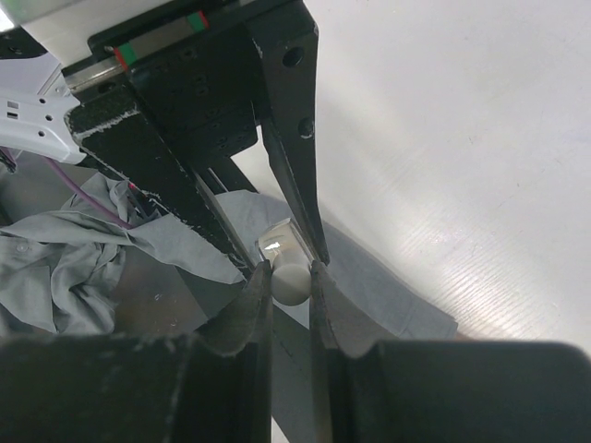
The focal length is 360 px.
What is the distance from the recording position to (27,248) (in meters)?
0.482

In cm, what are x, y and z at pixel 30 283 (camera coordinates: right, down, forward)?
(-37.4, 8.1, 50.0)

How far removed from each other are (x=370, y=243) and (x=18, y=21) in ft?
1.229

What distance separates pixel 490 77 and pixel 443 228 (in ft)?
0.573

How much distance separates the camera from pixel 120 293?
21.28 inches

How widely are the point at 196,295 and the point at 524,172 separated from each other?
1.398 ft

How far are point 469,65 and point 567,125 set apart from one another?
119 mm

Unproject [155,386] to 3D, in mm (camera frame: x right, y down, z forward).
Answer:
(-13, 14, 32)

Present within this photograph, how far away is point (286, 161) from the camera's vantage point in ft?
0.506

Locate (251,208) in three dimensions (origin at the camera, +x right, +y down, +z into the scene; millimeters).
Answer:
(-54, -22, 430)

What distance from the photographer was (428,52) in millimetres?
419

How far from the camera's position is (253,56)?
0.406ft

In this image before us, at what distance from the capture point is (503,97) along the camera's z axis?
38.7 centimetres

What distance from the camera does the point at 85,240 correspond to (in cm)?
48.3

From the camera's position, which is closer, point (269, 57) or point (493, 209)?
point (269, 57)

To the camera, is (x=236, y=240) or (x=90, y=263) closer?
(x=236, y=240)

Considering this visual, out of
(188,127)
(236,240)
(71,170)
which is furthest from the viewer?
(71,170)

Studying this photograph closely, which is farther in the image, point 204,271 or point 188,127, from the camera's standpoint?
point 204,271

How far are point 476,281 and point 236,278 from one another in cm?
27.4

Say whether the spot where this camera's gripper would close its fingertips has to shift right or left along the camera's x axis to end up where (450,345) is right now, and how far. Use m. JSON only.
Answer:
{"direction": "right", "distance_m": 0.016}

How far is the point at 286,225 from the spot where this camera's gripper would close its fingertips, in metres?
0.027

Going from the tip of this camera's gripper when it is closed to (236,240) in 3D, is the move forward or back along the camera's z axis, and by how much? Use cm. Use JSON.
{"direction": "forward", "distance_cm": 2.2}

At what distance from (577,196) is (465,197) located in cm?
10.2

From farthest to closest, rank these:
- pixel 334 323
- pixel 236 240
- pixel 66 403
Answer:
pixel 236 240 → pixel 334 323 → pixel 66 403

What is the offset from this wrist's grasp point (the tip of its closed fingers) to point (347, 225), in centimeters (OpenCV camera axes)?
(6.3, -1.8, 28.7)

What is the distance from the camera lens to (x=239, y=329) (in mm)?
80

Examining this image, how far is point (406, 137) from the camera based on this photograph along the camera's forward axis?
42.0 cm
